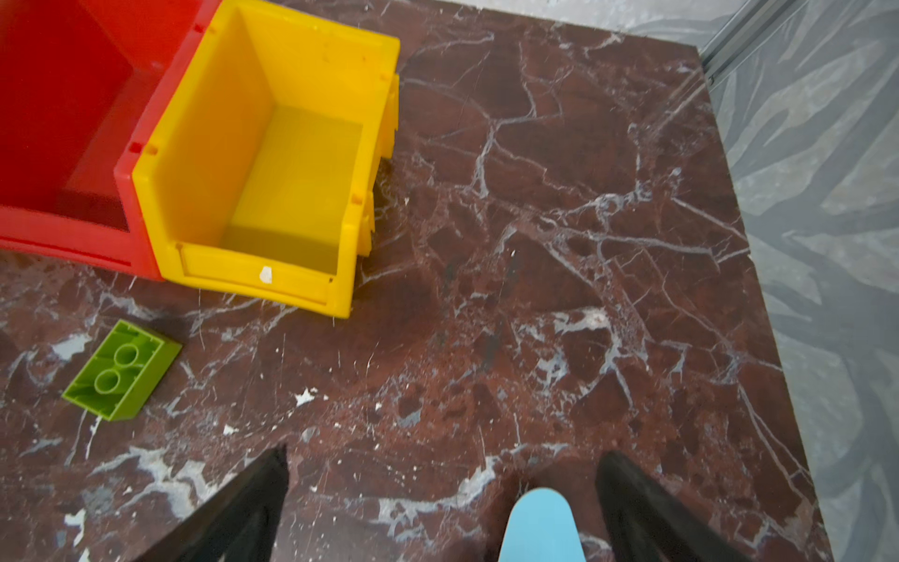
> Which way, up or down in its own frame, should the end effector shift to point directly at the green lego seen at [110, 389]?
down
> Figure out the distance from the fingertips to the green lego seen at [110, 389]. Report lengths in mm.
227
